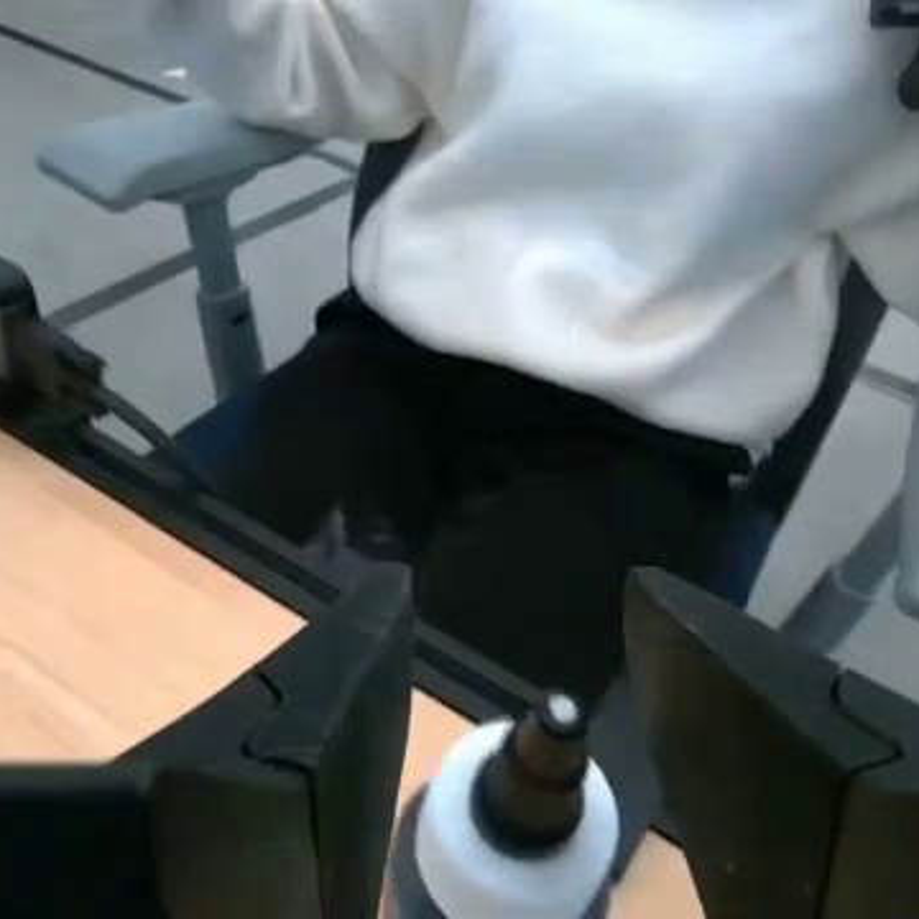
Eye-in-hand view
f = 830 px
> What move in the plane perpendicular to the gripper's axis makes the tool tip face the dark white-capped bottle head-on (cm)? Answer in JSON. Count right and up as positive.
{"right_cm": -0.2, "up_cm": -3.1}
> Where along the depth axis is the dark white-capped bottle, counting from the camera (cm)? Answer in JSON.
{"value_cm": 11.4}
